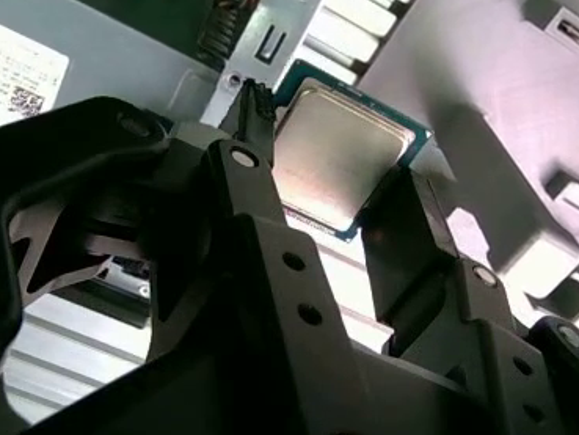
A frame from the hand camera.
Q: How far into the scene is the spot at pixel <353, 363>, counting from the camera? Roughly is fine. Tell me briefly.
A: Somewhere near 79 millimetres.
Q: distance the cpu seen at <344, 140> and the spot at pixel <562, 73>
Roughly is fine. Tell me briefly.
A: Approximately 265 millimetres.
Q: Which of the cpu seen at <344, 140> and the spot at pixel <201, 418> is at the greater distance from the camera? Answer in a sentence.
A: The cpu seen at <344, 140> is the more distant one.
Q: What distance separates the spot at pixel <21, 178> from the camera? Roughly is fine. Answer in a sentence.
A: It's roughly 87 millimetres from the lens.
Q: Work out how far the spot at pixel <468, 277> is from the spot at pixel <353, 363>. Roughly is fine. Tell me briefly.
A: roughly 51 millimetres
Q: What depth would a depth sensor at the camera report for the spot at pixel <50, 99>? Roughly is fine. Tell me briefly.
A: Depth: 204 millimetres.
